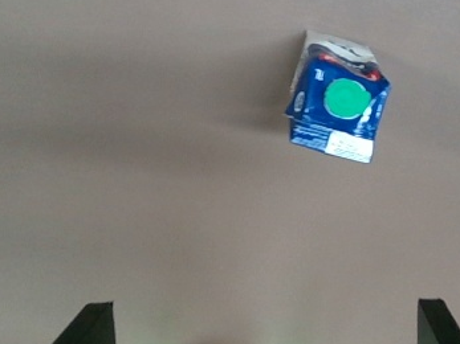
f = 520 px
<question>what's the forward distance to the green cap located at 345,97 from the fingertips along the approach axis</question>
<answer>26.2 centimeters.</answer>
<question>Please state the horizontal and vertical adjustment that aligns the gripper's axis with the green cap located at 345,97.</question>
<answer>5.0 centimeters right and 5.0 centimeters up.</answer>
